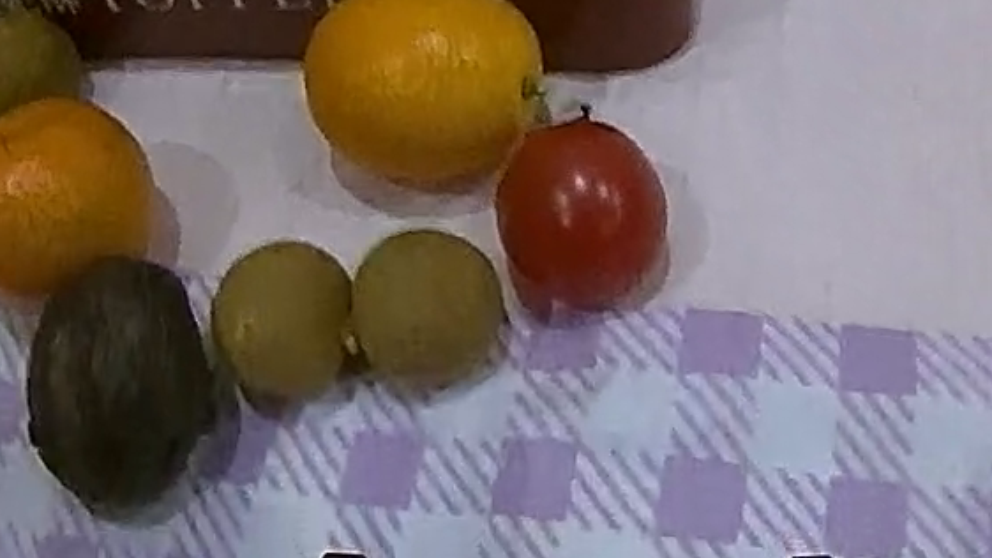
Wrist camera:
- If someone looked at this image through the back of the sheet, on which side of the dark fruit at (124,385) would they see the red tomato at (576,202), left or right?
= left
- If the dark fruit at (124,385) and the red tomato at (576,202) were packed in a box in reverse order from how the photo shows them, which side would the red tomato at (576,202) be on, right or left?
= left
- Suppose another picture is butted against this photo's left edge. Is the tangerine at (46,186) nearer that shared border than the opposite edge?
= yes
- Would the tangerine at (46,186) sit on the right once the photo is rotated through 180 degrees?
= yes
